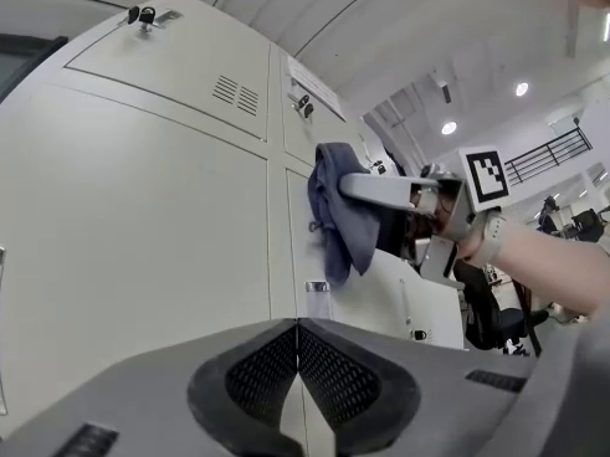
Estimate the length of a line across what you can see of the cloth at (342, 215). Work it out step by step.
True size: about 15.0 cm
Edges: (326, 144), (354, 267)
Size in the image = sqrt((354 - 326)^2 + (267 - 144)^2) = 126 px
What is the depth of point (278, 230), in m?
0.204
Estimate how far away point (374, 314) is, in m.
0.276
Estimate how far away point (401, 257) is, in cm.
22.6
